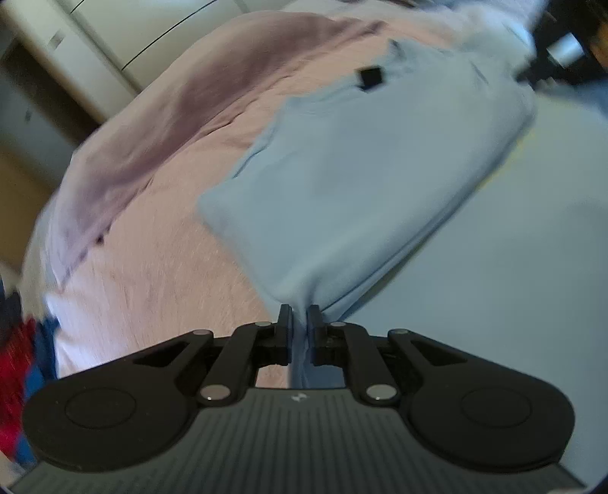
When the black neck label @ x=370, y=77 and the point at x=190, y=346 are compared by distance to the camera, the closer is the point at x=190, y=346.
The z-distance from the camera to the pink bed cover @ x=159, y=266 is 10 in.
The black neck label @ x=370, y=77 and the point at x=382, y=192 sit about 7 in from each other.
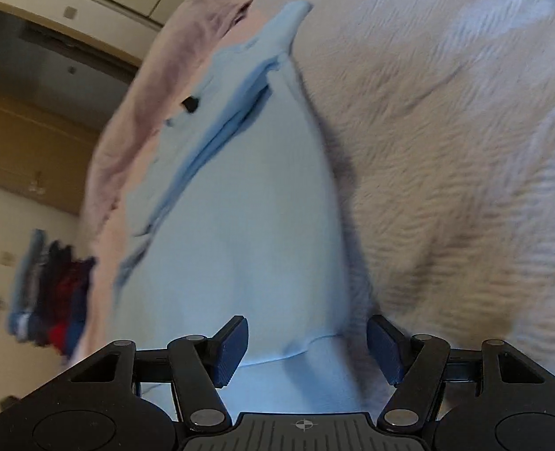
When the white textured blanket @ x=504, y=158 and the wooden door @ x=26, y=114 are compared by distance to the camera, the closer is the white textured blanket.
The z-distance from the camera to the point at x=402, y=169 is 6 in.
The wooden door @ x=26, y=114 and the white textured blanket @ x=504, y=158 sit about 114 in from each other.
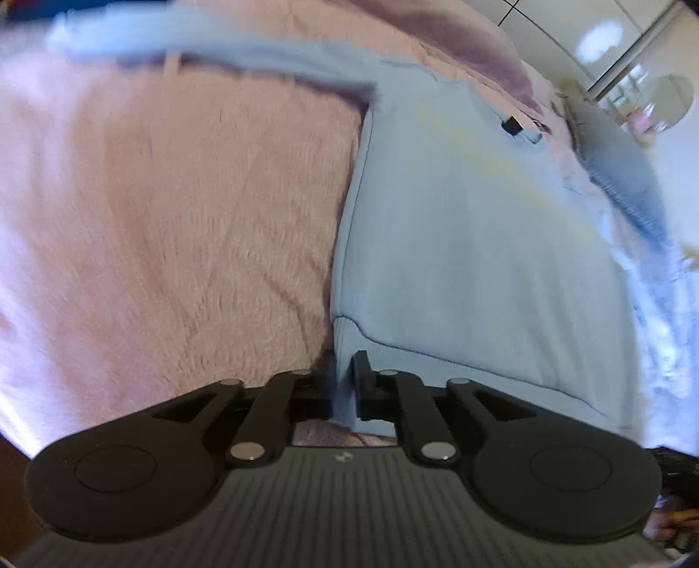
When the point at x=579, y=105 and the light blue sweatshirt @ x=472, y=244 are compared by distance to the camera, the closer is the light blue sweatshirt @ x=472, y=244.
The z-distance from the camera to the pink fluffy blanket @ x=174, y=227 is 7 in.
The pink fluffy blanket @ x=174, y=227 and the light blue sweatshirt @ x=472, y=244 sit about 9 in from each other.
